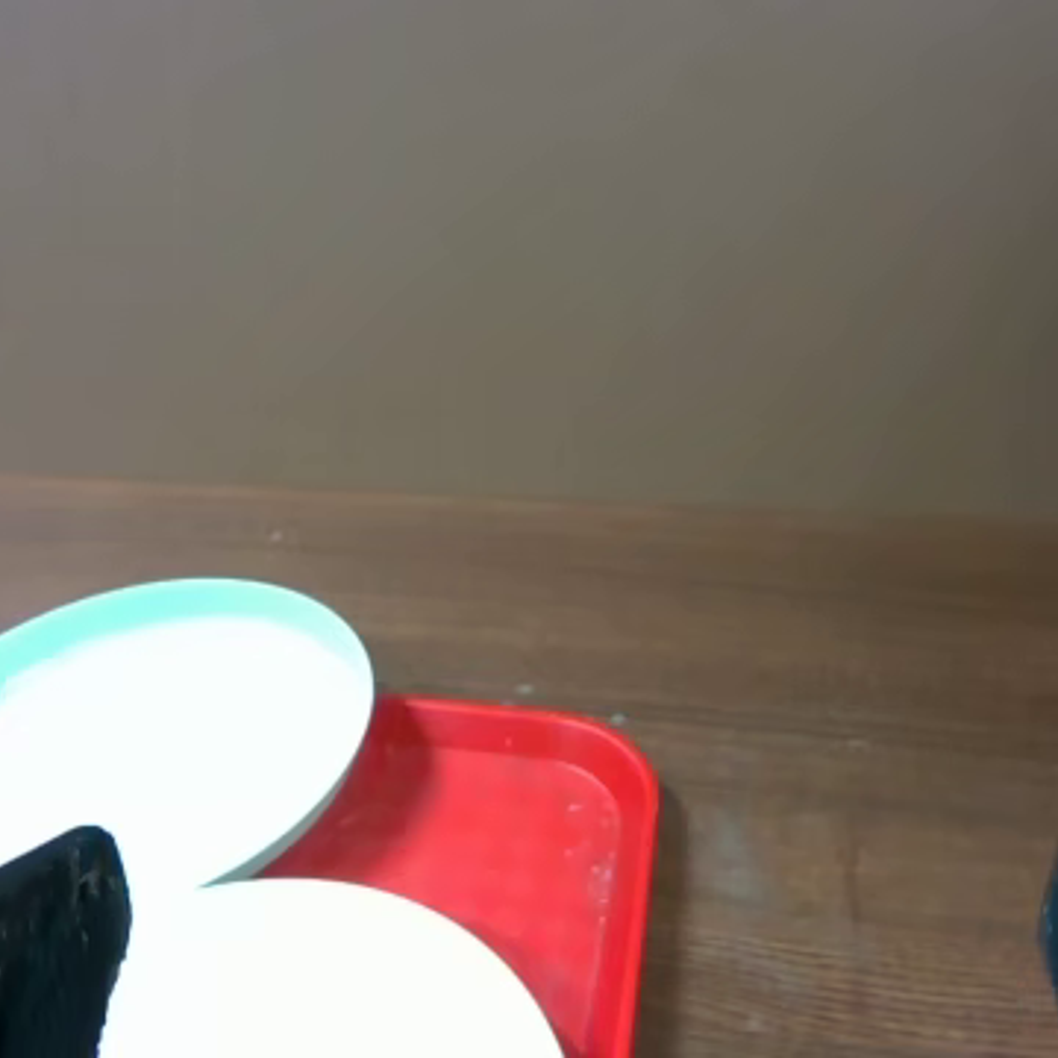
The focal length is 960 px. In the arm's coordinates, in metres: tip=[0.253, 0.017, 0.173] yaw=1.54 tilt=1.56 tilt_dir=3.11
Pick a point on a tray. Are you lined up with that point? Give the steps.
Tray: pixel (533, 809)
Where the gripper would land if lowered vertically: below the picture
Offset right in the picture ≈ -0.018 m
Offset up in the picture ≈ 0.215 m
Picture right, in the arm's axes = (cos(yaw), sin(yaw)) = (cos(1.54), sin(1.54)) = (0.031, 1.000)
Picture up, in the arm's axes = (-sin(yaw), cos(yaw)) = (-1.000, 0.031)
Move = offset right · picture right + offset up · picture up = -0.018 · (0.031, 1.000) + 0.215 · (-1.000, 0.031) = (-0.216, -0.011) m
Target = tip + move = (0.253, 0.017) + (-0.216, -0.011) = (0.037, 0.006) m
Length of the move = √((-0.216)² + (-0.011)²) = 0.216 m
Lined up (within 0.02 m)? 0.216 ≥ 0.02, so no
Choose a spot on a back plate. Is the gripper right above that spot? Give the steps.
Back plate: pixel (124, 733)
Where the gripper would land if lowered vertically: below the picture
Offset right in the picture ≈ -0.192 m
Offset up in the picture ≈ 0.251 m
Picture right, in the arm's axes = (cos(yaw), sin(yaw)) = (cos(1.54), sin(1.54)) = (0.031, 1.000)
Picture up, in the arm's axes = (-sin(yaw), cos(yaw)) = (-1.000, 0.031)
Move = offset right · picture right + offset up · picture up = -0.192 · (0.031, 1.000) + 0.251 · (-1.000, 0.031) = (-0.257, -0.184) m
Target = tip + move = (0.253, 0.017) + (-0.257, -0.184) = (-0.004, -0.167) m
Length of the move = √((-0.257)² + (-0.184)²) = 0.316 m
Lined up (within 0.02 m)? 0.316 ≥ 0.02, so no
